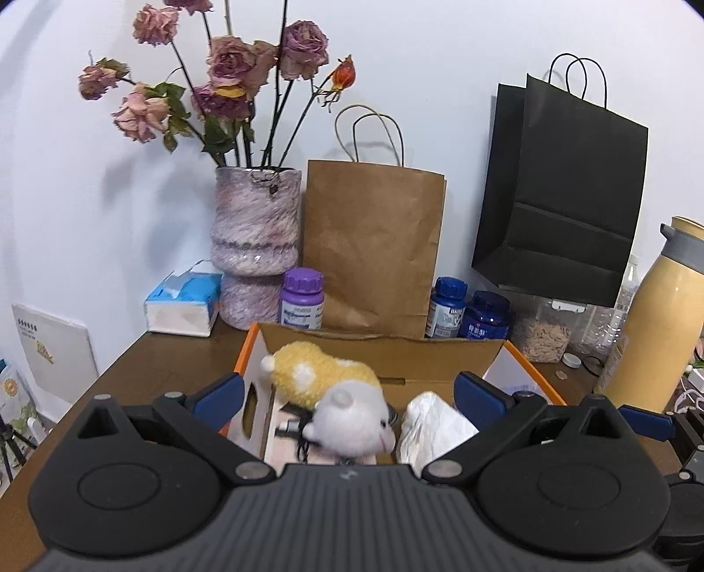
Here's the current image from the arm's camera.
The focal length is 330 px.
How much deeper does the spot at column 595, row 349 sit in the image than the spot at column 291, row 180?
A. 10.1 inches B. 31.5 inches C. 5.7 inches D. 17.9 inches

C

How much deeper does the spot at column 563, row 307 sit in the image than the spot at column 249, row 461?
A. 15.1 inches B. 24.2 inches

A

How much deeper does the spot at column 117, row 329 sit in the image than the spot at column 259, row 237?
A. 8.5 inches B. 14.5 inches

A

What depth does the camera see the spot at column 316, row 116 at?
A. 18.7 inches B. 29.1 inches

A

